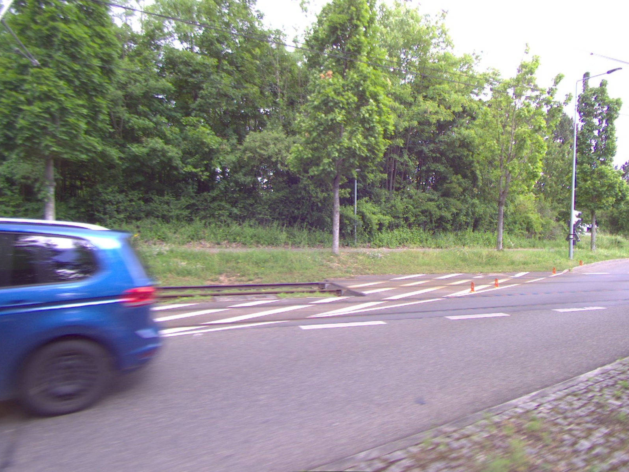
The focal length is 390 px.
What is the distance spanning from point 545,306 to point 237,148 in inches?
563

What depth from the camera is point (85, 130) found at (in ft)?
43.7

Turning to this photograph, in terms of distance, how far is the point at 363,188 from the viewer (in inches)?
981

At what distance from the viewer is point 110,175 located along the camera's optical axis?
17.5 metres

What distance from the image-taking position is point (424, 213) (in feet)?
79.4

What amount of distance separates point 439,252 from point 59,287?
1653 centimetres

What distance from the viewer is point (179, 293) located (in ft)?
12.9

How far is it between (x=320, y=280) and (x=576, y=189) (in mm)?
24263

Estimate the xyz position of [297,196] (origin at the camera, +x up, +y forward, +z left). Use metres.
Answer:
(2.02, 20.73, 0.88)

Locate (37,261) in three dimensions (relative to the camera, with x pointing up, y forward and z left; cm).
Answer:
(-21, 345, 235)

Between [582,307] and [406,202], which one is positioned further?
[406,202]

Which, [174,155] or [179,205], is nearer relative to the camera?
[174,155]

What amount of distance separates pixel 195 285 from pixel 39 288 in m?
1.26

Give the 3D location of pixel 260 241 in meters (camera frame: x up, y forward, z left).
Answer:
(-0.26, 18.99, 2.58)

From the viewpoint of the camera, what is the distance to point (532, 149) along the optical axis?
18566mm

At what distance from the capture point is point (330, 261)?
1514 centimetres

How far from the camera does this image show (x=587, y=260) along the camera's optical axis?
21.3 meters

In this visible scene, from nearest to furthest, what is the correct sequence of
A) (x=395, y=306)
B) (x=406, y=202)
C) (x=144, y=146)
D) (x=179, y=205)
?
(x=395, y=306), (x=144, y=146), (x=179, y=205), (x=406, y=202)

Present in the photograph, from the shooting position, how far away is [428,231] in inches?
943

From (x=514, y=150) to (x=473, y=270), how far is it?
6.75 m

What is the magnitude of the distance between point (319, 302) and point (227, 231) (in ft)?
36.9

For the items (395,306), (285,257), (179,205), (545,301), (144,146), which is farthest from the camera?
(179,205)

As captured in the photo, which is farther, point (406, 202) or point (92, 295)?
point (406, 202)
